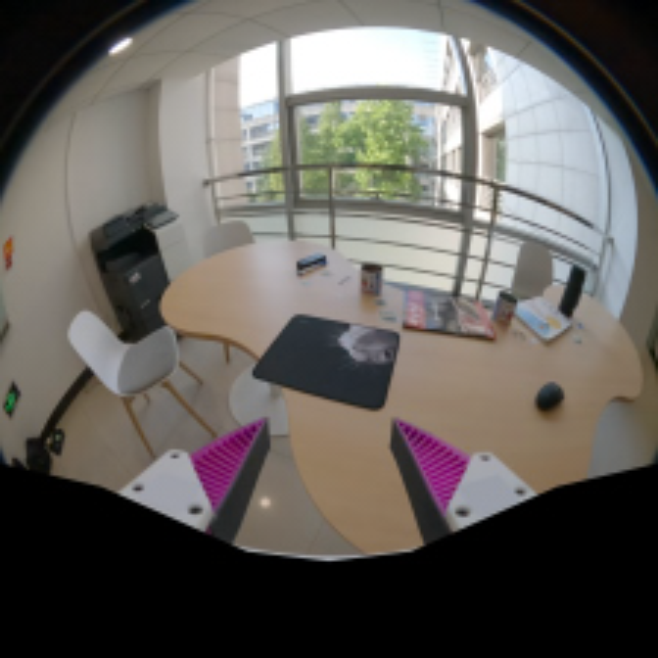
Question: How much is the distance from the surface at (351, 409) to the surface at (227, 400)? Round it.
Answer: Around 117 cm

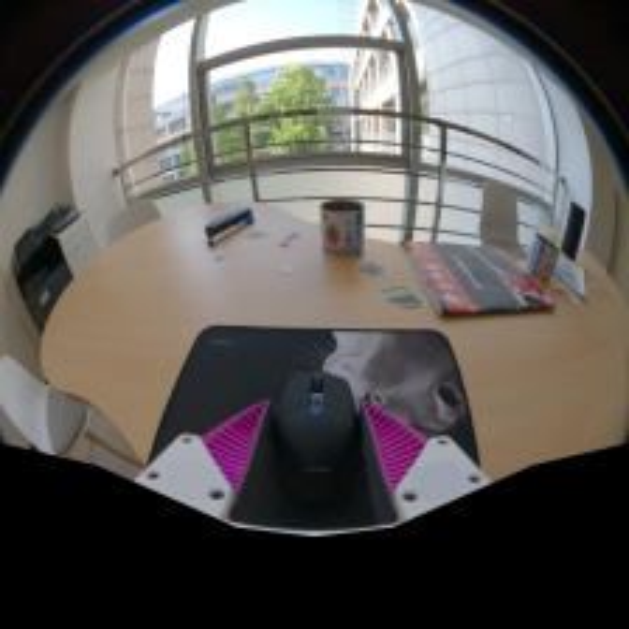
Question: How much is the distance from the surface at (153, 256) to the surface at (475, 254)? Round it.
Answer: Around 72 cm

